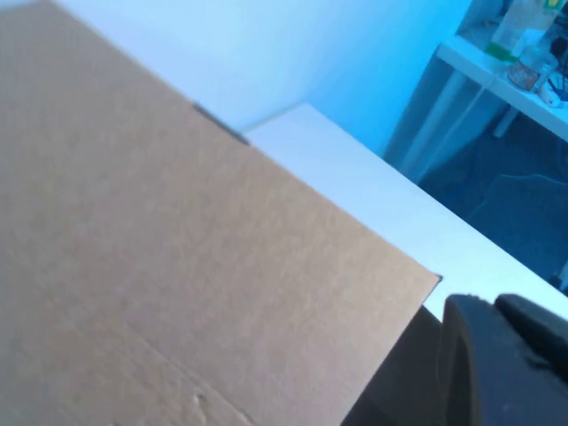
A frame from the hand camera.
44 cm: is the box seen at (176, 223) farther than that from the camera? no
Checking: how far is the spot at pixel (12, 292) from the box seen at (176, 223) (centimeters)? 8.2
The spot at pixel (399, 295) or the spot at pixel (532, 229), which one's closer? spot at pixel (399, 295)
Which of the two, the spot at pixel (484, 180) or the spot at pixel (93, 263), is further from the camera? spot at pixel (484, 180)
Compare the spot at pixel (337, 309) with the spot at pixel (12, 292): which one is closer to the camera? spot at pixel (12, 292)
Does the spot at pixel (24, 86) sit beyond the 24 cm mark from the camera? yes
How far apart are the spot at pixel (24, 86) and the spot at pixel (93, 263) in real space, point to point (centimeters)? 12.9
